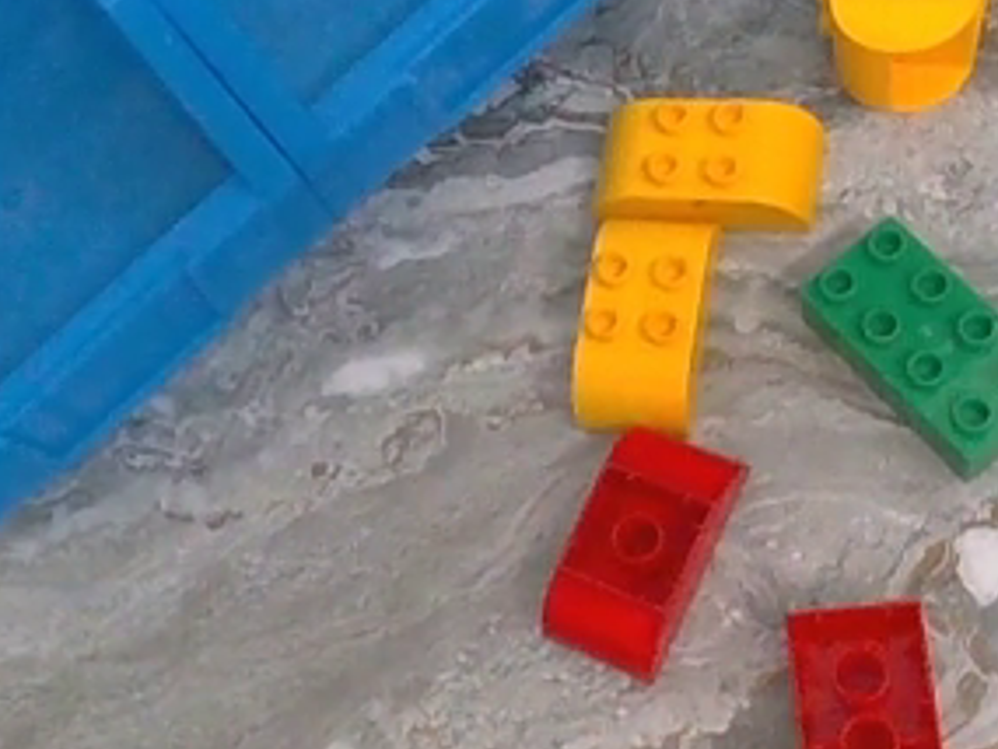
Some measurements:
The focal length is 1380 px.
[request] If the green brick at (898, 316) were nudged slightly leftward in the image, would it get farther sideways from the red lego at (656, 509)?
[reply] No.
[request] Panning which way, right or left, would carry the red lego at (656, 509) out of view before it ever reaches the centre?
[reply] Left.
[request] To push the yellow brick at (726, 162) closer to the green brick at (898, 316), which way in the camera image should the gripper shove it, left or right?
[reply] Right.
[request] Rotate this image 180 degrees: would the red lego at (656, 509) then appear higher than the yellow brick at (726, 162)?
[reply] Yes.
